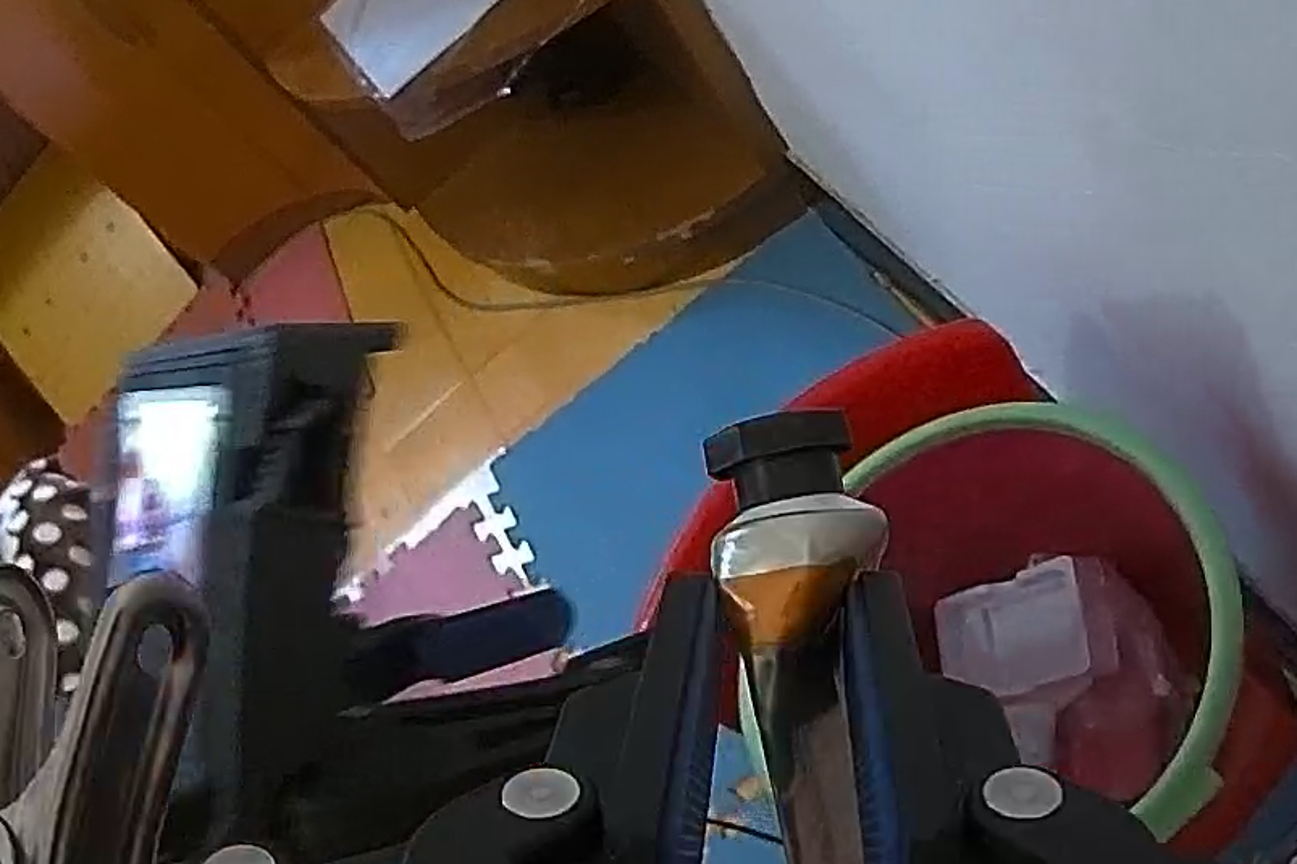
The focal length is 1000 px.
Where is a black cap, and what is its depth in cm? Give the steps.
Position in the image: (774, 456)
Edge pixels: (708, 470), (848, 445)
Size in pixels = sqrt((848 - 708)^2 + (470 - 445)^2) = 142 px
Actual size: about 1.9 cm
Distance from the camera = focal length * actual size / size in pixels = 1000 * 1.9 / 142 = 13.4 cm
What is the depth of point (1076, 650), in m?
0.557
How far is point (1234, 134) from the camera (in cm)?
36.1
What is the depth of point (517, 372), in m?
1.290
